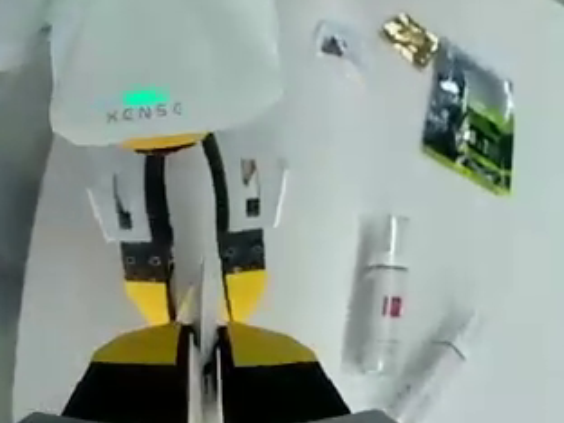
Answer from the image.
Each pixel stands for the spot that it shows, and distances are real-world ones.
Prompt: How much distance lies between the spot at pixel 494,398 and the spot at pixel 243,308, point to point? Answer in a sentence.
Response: They're about 0.291 meters apart.

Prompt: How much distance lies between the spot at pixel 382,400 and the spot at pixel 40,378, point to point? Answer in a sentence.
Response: They're about 0.269 meters apart.

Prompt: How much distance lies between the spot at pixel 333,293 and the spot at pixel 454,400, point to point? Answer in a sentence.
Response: They're about 0.163 meters apart.

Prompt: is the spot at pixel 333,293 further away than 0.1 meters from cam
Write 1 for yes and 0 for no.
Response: 1

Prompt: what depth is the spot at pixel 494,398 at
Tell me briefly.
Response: Close to 0.302 meters.

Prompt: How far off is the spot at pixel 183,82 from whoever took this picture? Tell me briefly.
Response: Around 0.079 meters.

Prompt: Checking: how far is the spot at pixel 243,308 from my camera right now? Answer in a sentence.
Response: It's about 0.193 meters away.

